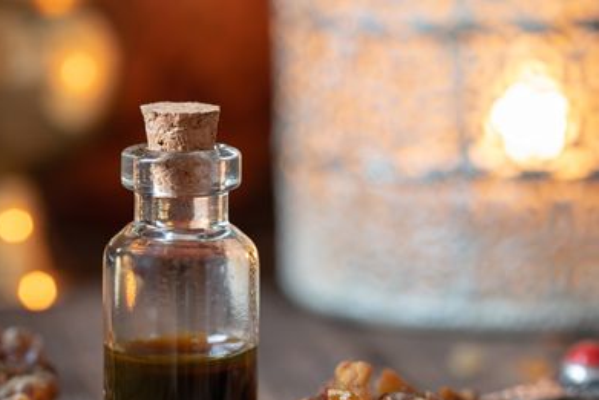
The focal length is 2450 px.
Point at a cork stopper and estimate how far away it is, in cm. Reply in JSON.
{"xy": [181, 126], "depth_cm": 34.5}
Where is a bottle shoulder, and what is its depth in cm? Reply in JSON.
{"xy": [180, 242], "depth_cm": 35.0}
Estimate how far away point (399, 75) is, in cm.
46.2
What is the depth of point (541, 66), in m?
0.452
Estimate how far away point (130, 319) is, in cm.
35.3
